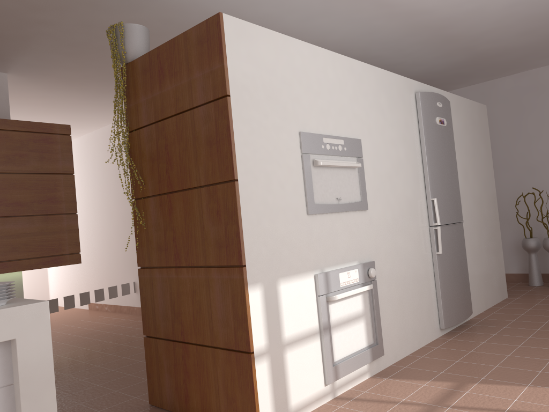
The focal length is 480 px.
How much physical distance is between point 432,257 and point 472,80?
10.3 feet

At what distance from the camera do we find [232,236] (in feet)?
7.34

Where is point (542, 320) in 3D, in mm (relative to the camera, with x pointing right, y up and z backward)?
(2163, -923, -3832)

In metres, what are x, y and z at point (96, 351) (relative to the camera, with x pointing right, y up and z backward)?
(-1.59, -1.30, -4.25)

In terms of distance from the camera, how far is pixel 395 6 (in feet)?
11.6

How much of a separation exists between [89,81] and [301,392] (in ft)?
11.7

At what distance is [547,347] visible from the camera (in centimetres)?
314

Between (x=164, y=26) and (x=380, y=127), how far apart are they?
5.70ft

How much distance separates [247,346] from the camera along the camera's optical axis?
2.19 metres

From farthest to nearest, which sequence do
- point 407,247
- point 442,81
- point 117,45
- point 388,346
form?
1. point 442,81
2. point 407,247
3. point 388,346
4. point 117,45

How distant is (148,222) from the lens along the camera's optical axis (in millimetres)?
2704

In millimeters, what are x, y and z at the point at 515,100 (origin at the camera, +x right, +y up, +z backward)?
(2903, 1276, -5728)

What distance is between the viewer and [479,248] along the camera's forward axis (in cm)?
443

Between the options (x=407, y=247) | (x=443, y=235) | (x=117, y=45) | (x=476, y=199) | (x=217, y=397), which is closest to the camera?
(x=217, y=397)

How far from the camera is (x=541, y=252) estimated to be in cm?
560

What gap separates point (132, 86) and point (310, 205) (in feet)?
4.10

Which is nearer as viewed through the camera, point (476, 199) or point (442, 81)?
point (476, 199)

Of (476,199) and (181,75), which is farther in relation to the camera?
(476,199)

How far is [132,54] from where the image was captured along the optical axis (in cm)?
277

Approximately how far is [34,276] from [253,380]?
7.24 metres

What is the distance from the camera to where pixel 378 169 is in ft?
10.5

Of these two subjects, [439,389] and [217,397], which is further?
[439,389]

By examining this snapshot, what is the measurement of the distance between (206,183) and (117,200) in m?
4.27
